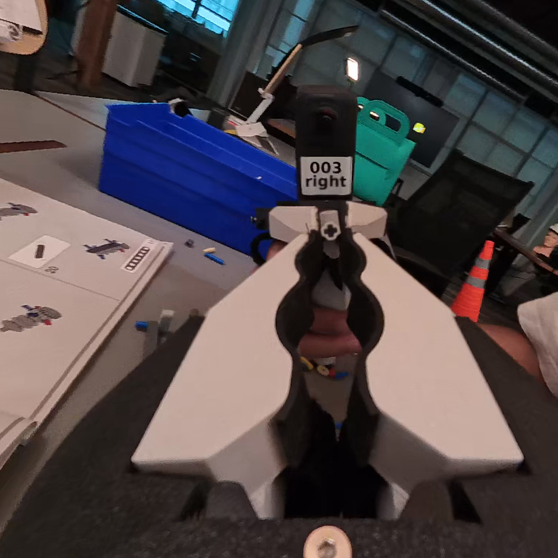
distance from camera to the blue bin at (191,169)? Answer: about 48.9 centimetres
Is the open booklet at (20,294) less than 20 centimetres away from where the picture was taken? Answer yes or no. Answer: no
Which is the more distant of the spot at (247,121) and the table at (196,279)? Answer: the spot at (247,121)
